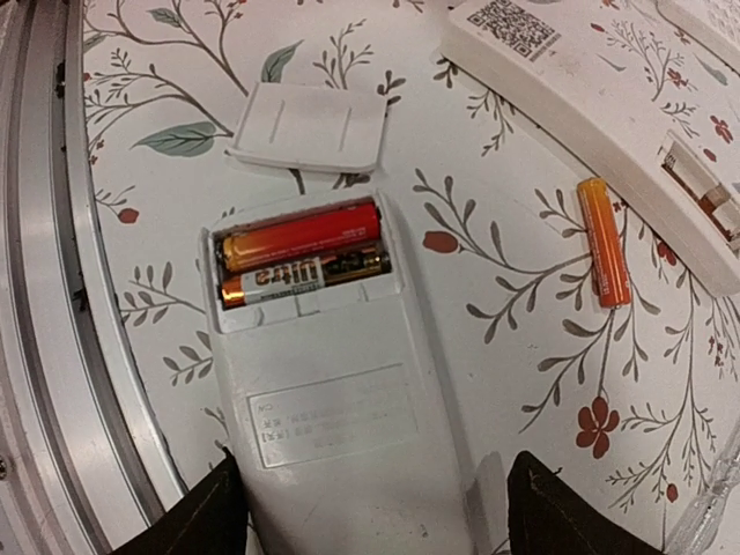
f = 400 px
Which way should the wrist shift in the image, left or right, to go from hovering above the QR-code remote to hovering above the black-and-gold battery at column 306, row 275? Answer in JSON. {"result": "left"}
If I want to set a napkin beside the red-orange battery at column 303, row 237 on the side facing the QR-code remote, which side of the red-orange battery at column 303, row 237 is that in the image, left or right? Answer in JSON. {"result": "right"}
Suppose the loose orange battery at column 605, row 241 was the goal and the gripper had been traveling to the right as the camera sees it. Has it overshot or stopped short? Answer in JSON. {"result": "stopped short"}
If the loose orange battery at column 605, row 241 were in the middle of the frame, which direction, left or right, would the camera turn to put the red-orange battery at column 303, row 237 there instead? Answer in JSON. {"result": "left"}
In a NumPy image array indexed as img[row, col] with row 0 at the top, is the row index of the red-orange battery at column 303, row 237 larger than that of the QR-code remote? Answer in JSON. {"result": "yes"}
